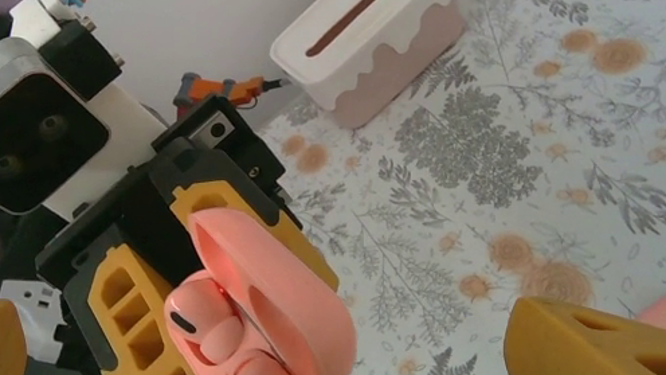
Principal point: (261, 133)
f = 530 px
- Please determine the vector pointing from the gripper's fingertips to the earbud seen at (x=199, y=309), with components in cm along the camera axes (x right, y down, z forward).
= [-1.6, 1.0, 3.9]
